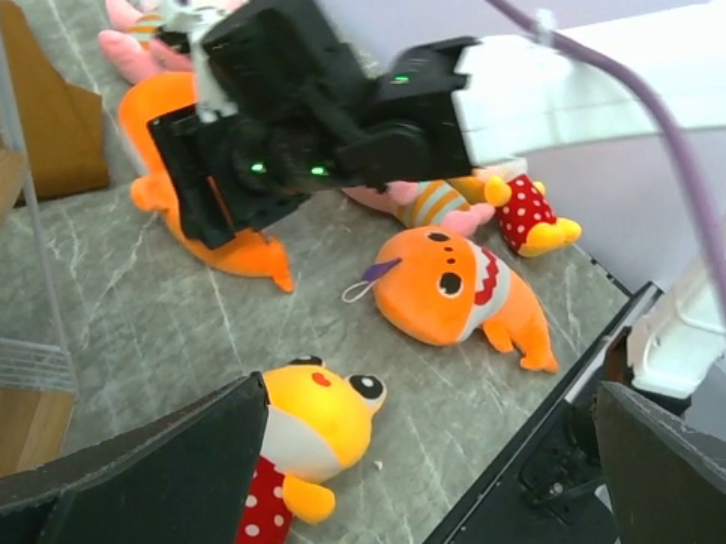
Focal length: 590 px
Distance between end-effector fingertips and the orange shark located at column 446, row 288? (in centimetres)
The separation between the fingertips and the orange shark located at column 446, row 288 measures 38.0cm.
